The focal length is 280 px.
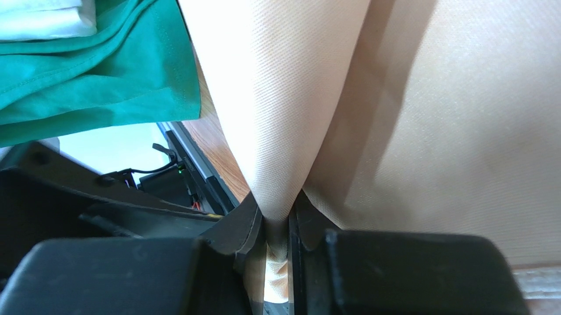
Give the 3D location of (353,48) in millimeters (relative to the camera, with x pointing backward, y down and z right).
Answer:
(-88, -34, 24)

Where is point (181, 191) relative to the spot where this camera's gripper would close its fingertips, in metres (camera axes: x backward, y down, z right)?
(-0.216, 0.028, -0.123)

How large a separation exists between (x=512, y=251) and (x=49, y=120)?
0.290 metres

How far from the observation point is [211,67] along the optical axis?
92 millimetres

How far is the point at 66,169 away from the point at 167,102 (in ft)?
0.337

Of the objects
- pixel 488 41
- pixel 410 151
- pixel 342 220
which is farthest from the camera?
pixel 342 220

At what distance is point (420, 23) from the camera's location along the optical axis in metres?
0.072

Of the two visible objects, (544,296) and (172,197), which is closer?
(544,296)

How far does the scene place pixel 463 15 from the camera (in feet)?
0.207

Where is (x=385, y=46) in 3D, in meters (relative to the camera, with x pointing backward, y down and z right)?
(-0.083, -0.033, 0.032)

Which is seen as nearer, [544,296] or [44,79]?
[544,296]

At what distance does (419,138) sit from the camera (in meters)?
0.081

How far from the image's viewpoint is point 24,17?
0.190m

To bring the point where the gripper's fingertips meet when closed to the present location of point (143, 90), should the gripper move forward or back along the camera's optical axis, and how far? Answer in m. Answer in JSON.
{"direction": "forward", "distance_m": 0.074}

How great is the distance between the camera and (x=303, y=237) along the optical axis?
0.076 m

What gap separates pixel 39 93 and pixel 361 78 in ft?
0.743

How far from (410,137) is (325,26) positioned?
4.1cm

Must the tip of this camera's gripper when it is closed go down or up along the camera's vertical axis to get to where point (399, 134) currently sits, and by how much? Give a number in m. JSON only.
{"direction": "up", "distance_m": 0.024}

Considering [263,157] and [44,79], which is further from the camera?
[44,79]

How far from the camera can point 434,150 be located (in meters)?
0.079

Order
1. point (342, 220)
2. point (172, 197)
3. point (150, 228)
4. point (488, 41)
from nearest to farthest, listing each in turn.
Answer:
point (488, 41), point (342, 220), point (150, 228), point (172, 197)

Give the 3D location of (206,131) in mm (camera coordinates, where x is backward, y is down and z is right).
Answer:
(-277, -24, -69)

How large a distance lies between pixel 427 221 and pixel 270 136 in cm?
5.7

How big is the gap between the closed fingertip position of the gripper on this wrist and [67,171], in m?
0.117

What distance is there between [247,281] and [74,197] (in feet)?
0.445

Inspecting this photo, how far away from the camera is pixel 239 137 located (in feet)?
0.324

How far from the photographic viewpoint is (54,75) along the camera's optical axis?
7.89 inches
